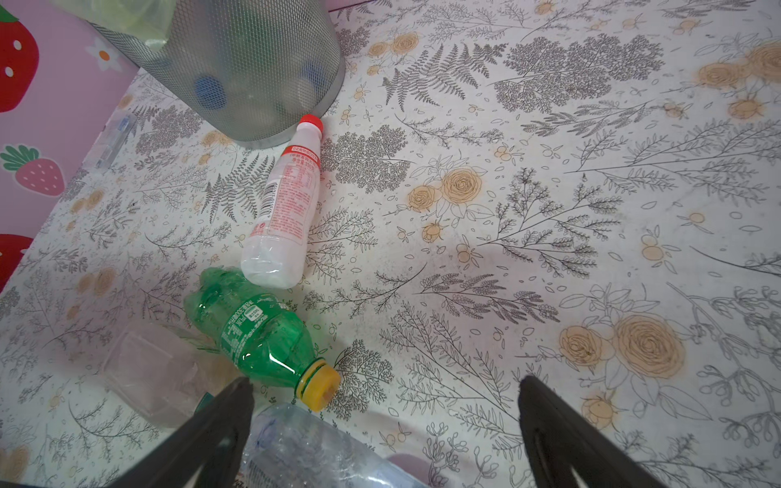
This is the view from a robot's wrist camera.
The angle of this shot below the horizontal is 63 deg.
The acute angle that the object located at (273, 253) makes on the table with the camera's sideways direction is 87 deg.
